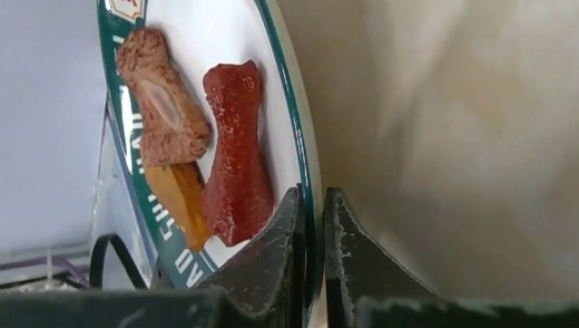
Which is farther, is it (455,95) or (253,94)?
(253,94)

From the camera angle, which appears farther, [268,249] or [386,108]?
[386,108]

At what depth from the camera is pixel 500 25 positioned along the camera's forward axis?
0.326 feet

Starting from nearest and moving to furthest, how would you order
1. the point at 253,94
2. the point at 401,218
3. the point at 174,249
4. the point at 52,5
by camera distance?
the point at 401,218
the point at 253,94
the point at 174,249
the point at 52,5

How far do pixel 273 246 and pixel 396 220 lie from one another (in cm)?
4.9

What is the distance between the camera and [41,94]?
17.48 inches

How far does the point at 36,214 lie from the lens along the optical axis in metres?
0.545

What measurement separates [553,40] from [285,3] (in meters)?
0.109

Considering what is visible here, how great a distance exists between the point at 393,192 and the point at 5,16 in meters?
0.373

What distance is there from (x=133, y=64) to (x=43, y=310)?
21.0 cm

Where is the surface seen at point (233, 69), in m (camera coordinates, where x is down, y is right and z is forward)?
(-0.031, -0.018, 0.157)

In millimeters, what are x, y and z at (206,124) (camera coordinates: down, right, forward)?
(-17, -35, 212)

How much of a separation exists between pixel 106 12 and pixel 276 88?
5.36 inches

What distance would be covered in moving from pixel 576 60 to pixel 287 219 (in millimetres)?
70

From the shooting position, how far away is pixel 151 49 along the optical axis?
0.738ft

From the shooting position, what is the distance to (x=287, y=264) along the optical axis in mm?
91

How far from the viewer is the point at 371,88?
0.140 metres

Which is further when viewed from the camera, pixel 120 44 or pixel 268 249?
pixel 120 44

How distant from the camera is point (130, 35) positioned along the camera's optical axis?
0.233 metres

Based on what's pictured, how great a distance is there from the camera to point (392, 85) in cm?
13.1

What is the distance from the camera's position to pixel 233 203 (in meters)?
0.167

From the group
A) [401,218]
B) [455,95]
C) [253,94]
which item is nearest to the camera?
[455,95]

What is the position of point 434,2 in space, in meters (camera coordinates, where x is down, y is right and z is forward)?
(-0.040, 0.036, 0.115)
